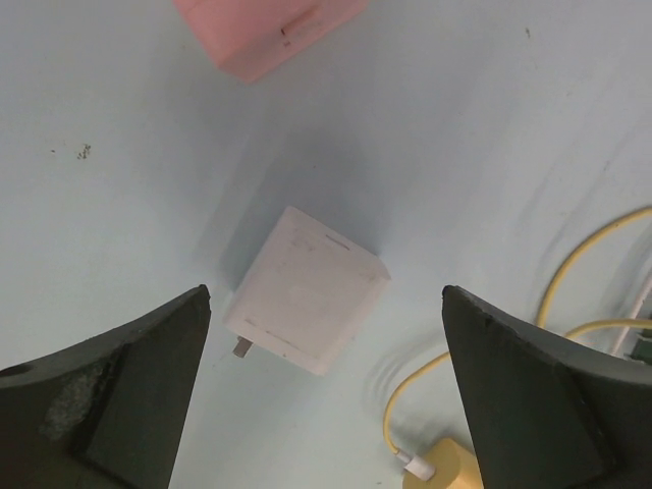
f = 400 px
Comparing how far the white cube plug located at <307, 290> and the pink block located at <270, 31> are from the camera, the farther is the white cube plug.
Given pixel <210, 79> and pixel <167, 283>, the farther one from the lens is pixel <167, 283>.
The real-world distance between pixel <457, 217> and the pink block located at <270, 31> is approximately 12.0 cm.
